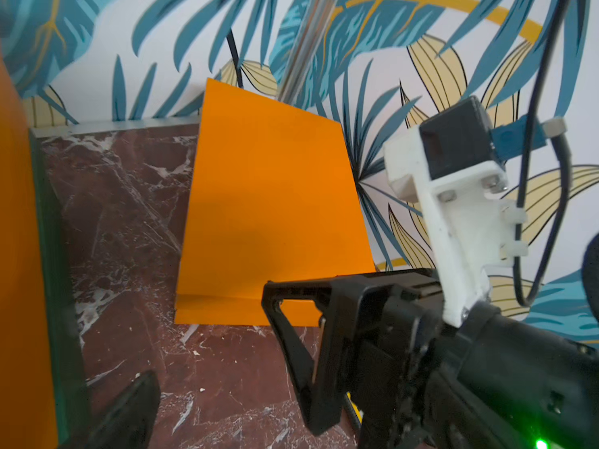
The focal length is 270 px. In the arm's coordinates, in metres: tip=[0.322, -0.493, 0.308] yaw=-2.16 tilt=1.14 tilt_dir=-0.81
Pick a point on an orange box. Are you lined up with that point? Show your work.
Orange box: pixel (275, 225)
Going straight down, the gripper lands at: (184, 416)
Offset right in the picture: about 0.054 m
Offset up in the picture: about 0.187 m
Picture right, in the arm's axes = (cos(yaw), sin(yaw)) = (cos(-2.16), sin(-2.16)) = (-0.556, -0.831)
Picture up, in the arm's axes = (-sin(yaw), cos(yaw)) = (0.831, -0.556)
Move = offset right * picture right + offset up * picture up = 0.054 * (-0.556, -0.831) + 0.187 * (0.831, -0.556) = (0.125, -0.149) m
Goal = tip + move = (0.322, -0.493) + (0.125, -0.149) = (0.447, -0.642) m
Length of the move = sqrt(0.125^2 + (-0.149)^2) = 0.194 m
Lined up (within 0.02 m)? 0.194 >= 0.02, so no
